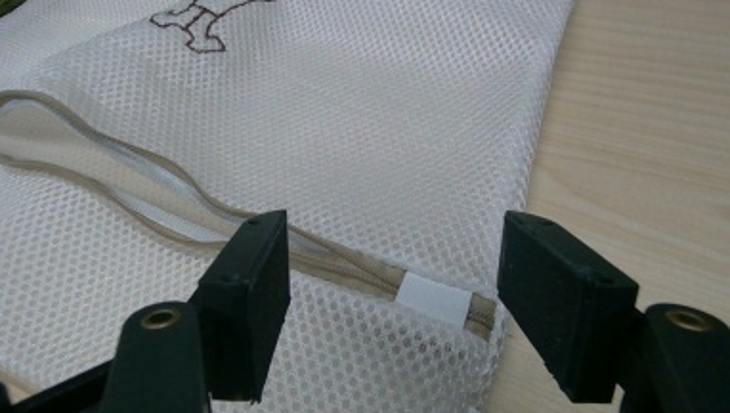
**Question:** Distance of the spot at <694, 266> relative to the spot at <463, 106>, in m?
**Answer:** Estimated: 0.116 m.

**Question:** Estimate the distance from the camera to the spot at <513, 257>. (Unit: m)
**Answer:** Around 0.096 m.

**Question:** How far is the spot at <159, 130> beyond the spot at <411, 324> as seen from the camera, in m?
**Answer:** 0.061 m behind.

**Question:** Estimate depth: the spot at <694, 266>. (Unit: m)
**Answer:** Approximately 0.157 m.

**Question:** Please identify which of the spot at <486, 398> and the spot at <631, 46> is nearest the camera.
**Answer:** I'd say the spot at <486, 398>.

